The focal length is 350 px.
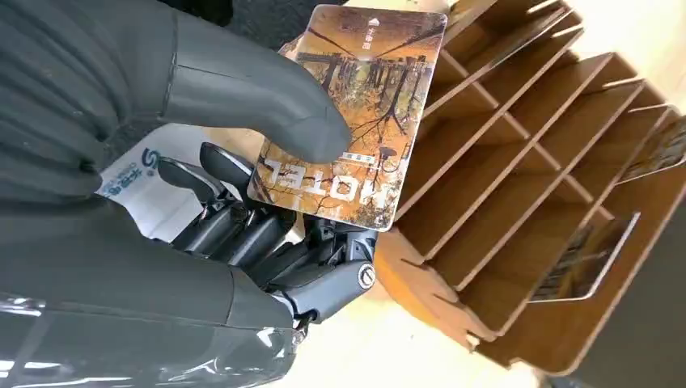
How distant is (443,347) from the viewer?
31.9 centimetres

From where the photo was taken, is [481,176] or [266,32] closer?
[481,176]

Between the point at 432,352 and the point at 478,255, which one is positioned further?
the point at 432,352

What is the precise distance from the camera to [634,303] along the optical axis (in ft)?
1.11

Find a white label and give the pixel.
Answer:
(133,173)

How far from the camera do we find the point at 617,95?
0.24 metres

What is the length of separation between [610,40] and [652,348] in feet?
1.05

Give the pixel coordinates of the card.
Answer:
(364,106)

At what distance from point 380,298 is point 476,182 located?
12.8 centimetres

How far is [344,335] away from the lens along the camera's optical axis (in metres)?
0.27

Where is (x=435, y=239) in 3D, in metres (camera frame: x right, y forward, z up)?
(0.047, 0.180, -0.022)

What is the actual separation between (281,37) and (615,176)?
96.6cm

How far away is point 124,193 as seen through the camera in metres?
0.18

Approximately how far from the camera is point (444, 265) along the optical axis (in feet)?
0.63

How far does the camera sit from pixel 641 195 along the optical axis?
222mm

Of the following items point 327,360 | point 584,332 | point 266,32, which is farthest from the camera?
point 266,32

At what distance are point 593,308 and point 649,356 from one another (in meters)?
0.18

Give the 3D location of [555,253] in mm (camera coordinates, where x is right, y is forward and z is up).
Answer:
(115, 189, -31)

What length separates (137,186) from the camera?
17.9 centimetres
